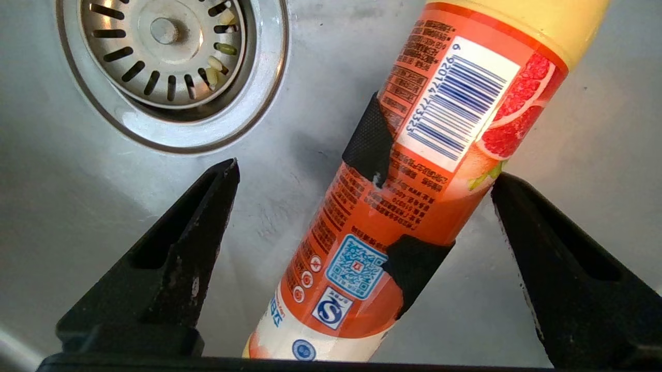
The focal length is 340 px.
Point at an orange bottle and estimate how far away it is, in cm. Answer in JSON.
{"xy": [439, 103], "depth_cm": 10.0}
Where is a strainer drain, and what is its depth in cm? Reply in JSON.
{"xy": [166, 46], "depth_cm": 16.8}
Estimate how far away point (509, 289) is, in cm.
16.8
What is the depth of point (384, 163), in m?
0.108
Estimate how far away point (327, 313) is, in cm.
12.4
